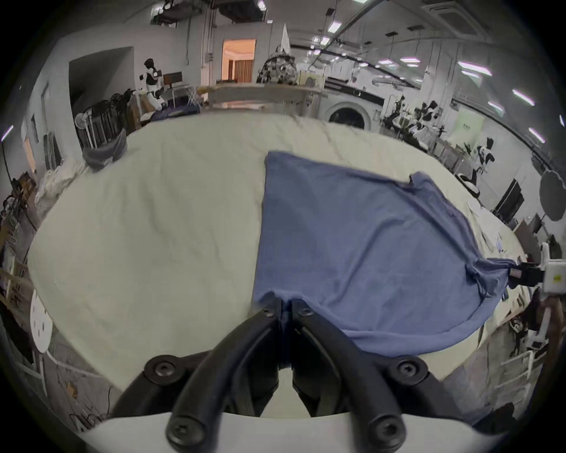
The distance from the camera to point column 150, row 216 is 22.7cm.
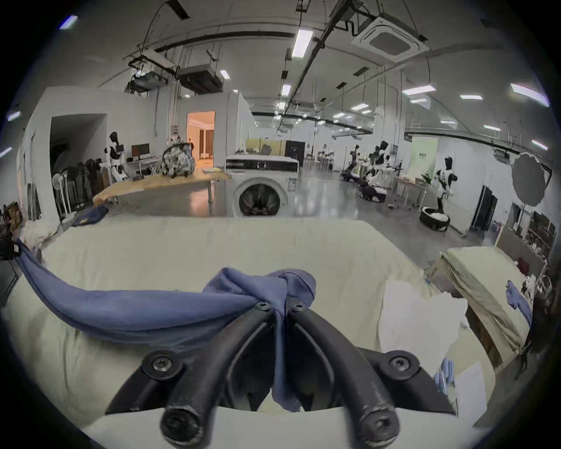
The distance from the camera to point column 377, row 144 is 517.5cm.
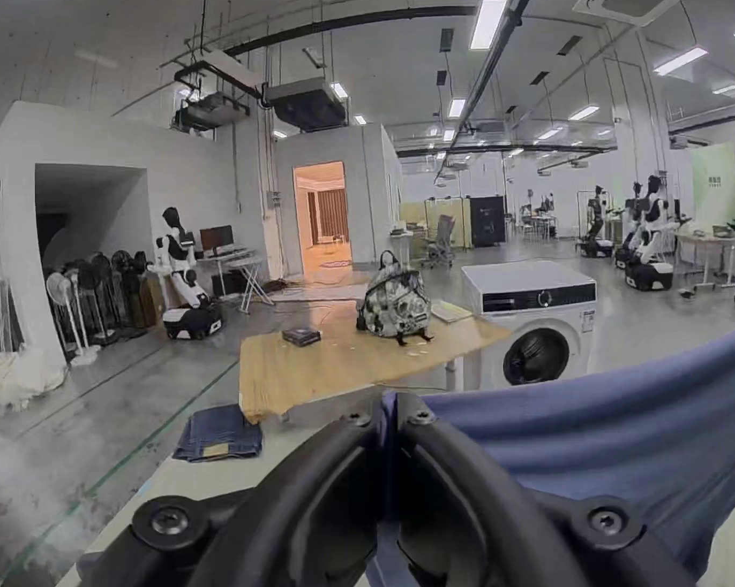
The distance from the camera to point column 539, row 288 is 119.9cm.
